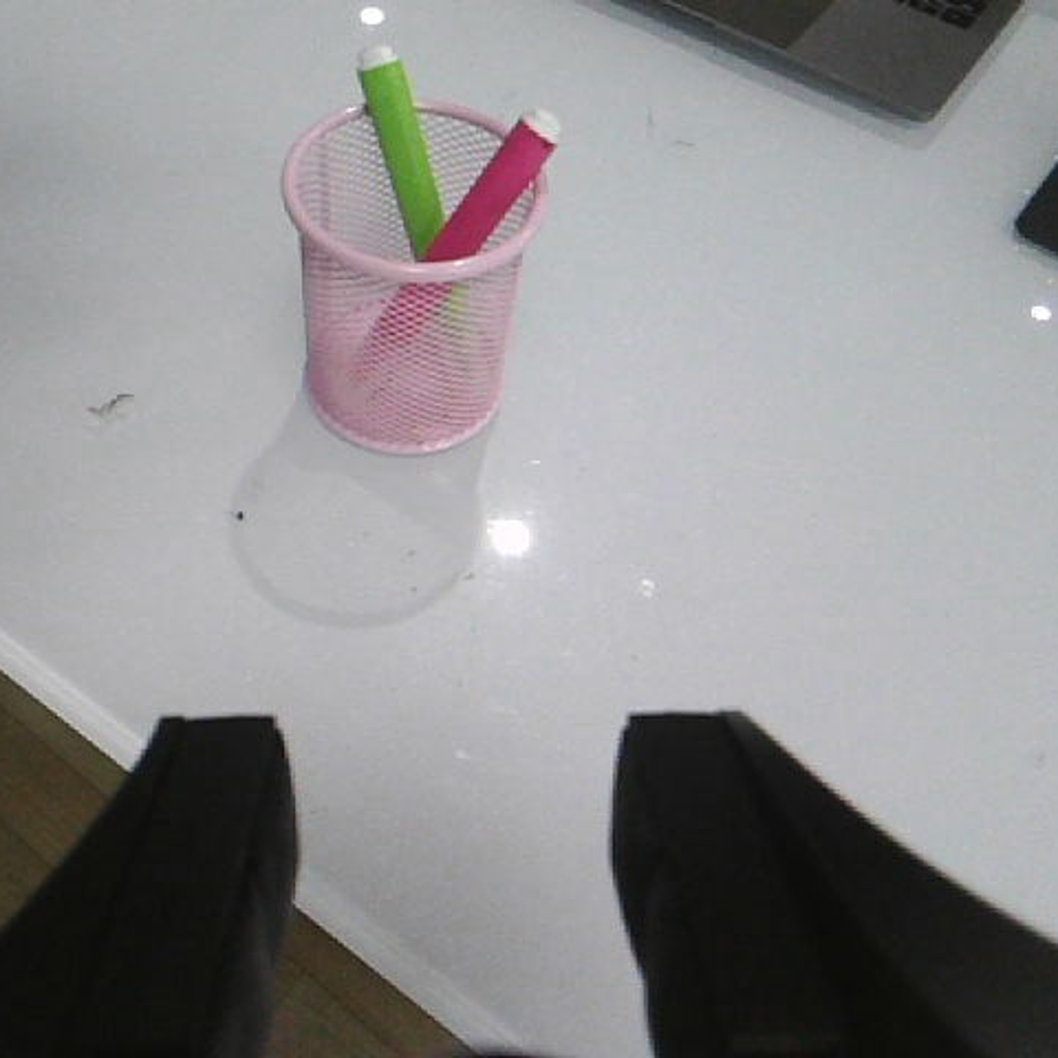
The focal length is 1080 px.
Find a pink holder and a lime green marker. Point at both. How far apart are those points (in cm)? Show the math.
Pink holder: pixel (406, 336), depth ≈ 36.7 cm
Lime green marker: pixel (382, 71), depth ≈ 36.2 cm
Gap across the image ≈ 8.7 cm
Depth gap = 36.7 - 36.2 = 0.5 cm
Total distance = √(gap across the image² + depth gap²) = √(8.7² + 0.5²) = 8.7 cm
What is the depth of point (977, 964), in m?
0.07
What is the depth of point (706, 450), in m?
0.43
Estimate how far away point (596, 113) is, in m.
0.55
